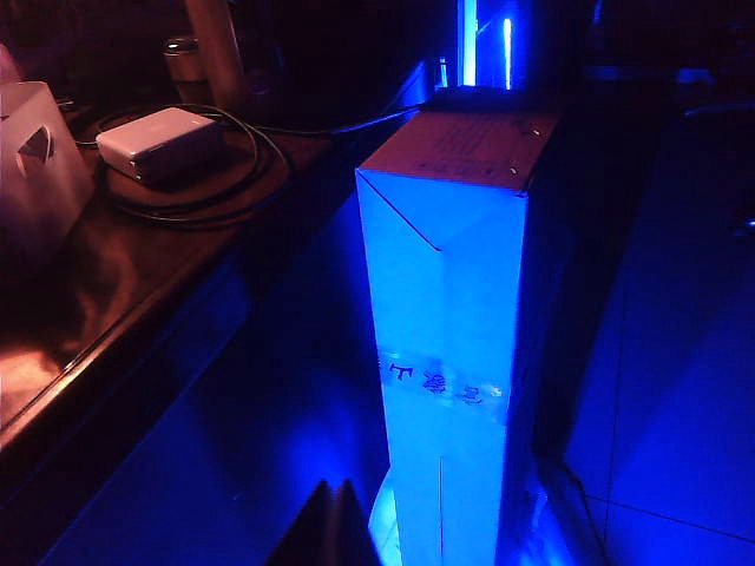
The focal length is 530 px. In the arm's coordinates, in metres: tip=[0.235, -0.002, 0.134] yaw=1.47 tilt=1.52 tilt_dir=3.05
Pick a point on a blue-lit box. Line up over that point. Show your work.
Blue-lit box: at (441, 188)
Where the gripper would land: below the picture
Offset right in the picture ≈ 0.032 m
Offset up in the picture ≈ 0.250 m
Picture right, in the arm's axes = (cos(yaw), sin(yaw)) = (cos(1.47), sin(1.47)) = (0.101, 0.995)
Picture up, in the arm's axes = (-sin(yaw), cos(yaw)) = (-0.995, 0.101)
Move = offset right * picture right + offset up * picture up = 0.032 * (0.101, 0.995) + 0.250 * (-0.995, 0.101) = (-0.246, 0.057) m
New position = tip + move = (0.235, -0.002) + (-0.246, 0.057) = (-0.011, 0.055) m
Distance to move = sqrt((-0.246)^2 + 0.057^2) = 0.253 m
Lined up to begin with (within 0.02 m)? 0.253 >= 0.02, so no
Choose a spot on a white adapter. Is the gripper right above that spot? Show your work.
White adapter: at (166, 142)
Where the gripper would land: below the picture
Offset right in the picture ≈ -0.179 m
Offset up in the picture ≈ 0.355 m
Picture right, in the arm's axes = (cos(yaw), sin(yaw)) = (cos(1.47), sin(1.47)) = (0.101, 0.995)
Picture up, in the arm's axes = (-sin(yaw), cos(yaw)) = (-0.995, 0.101)
Move = offset right * picture right + offset up * picture up = -0.179 * (0.101, 0.995) + 0.355 * (-0.995, 0.101) = (-0.371, -0.142) m
New position = tip + move = (0.235, -0.002) + (-0.371, -0.142) = (-0.136, -0.144) m
Distance to move = sqrt((-0.371)^2 + (-0.142)^2) = 0.397 m
Lined up (within 0.02 m)? 0.397 >= 0.02, so no
